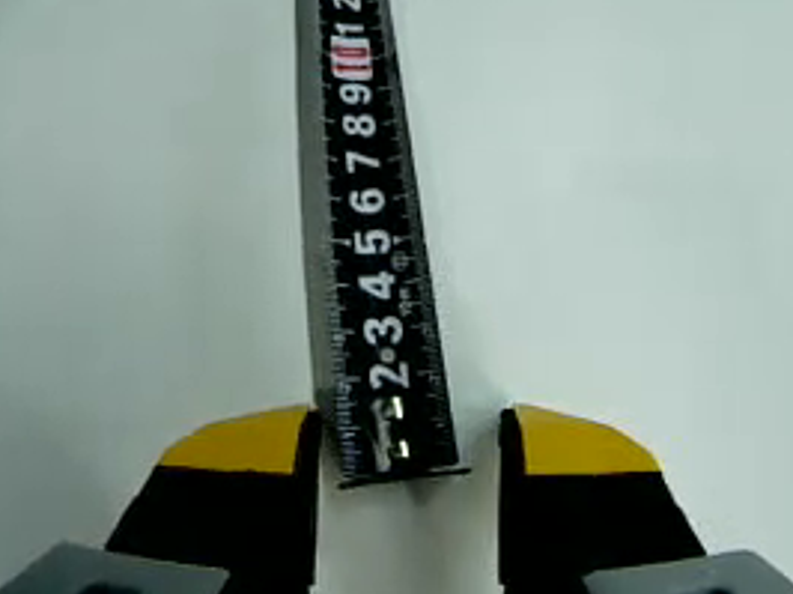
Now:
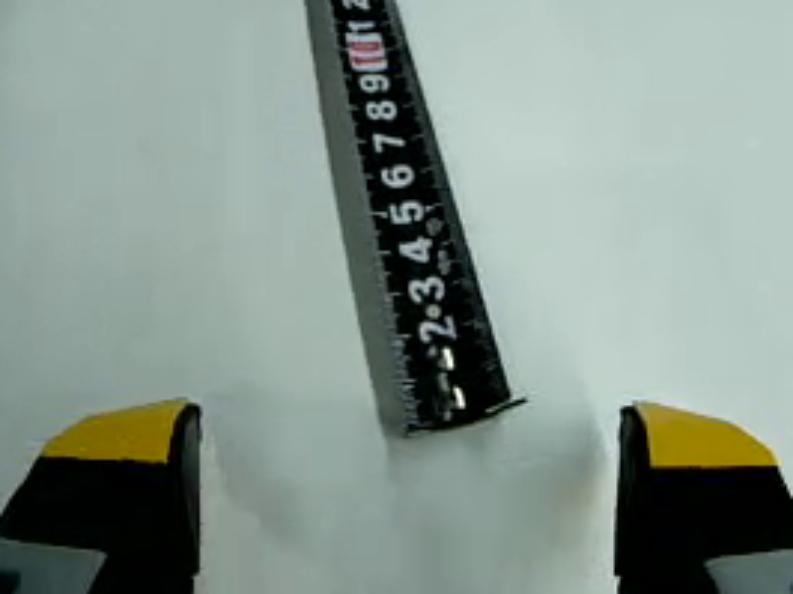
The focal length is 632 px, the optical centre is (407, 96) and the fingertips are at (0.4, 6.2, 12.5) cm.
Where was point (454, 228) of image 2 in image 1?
[421, 265]
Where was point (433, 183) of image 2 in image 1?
[404, 213]
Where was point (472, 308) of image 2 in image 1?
[429, 357]
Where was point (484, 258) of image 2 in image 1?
[447, 299]
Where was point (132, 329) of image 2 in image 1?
[83, 325]
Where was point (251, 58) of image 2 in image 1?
[233, 49]
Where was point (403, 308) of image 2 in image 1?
[355, 348]
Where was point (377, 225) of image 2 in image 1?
[337, 253]
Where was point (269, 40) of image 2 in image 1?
[253, 31]
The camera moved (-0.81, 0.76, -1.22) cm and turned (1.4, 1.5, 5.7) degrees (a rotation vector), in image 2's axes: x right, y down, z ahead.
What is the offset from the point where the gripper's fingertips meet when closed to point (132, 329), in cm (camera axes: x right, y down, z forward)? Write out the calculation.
Same point in image 1: (83, 325)
Lens distortion: too large to triangulate
Depth ≈ 14.6 cm
Right of the camera ≈ -7.2 cm
Down from the camera ≈ 6.1 cm
Offset = (right, down, depth) - fingertips = (-7.2, 6.1, 14.6) - (0.4, 6.2, 12.5) = (-7.6, -0.1, 2.1) cm
Would closing now pinch that exact spot? no
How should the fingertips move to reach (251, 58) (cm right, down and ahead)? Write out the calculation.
Same point in image 1: (233, 49)
Lens distortion: small
With the camera's turn undone = (233, 49) rotated by (-1.4, -1.5, -5.7) degrees = (212, 83)
Disparity in x = 212 - 251 = -39 px
Pixels from centre = 212 - 407 = -195 px
Depth = (focal length * move right - pixels from centre * move ahead) / disparity = (632 * (-0.81) - (-195) * (-1.22)) / (-39) = (-511.92 - 237.9) / (-39) = -749.82 / (-39) = 19.2 cm
Right of the camera = (x - centre x) * depth / focal length = (251 - 407) * 19.2 / 632 = -4.7 cm
Down from the camera = (y - centre y) * depth / focal length = (58 - 96) * 19.2 / 632 = -1.2 cm
Offset = (right, down, depth) - fingertips = (-4.7, -1.2, 19.2) - (0.4, 6.2, 12.5) = (-5.1, -7.4, 6.7) cm
Would closing now pinch that exact spot? no
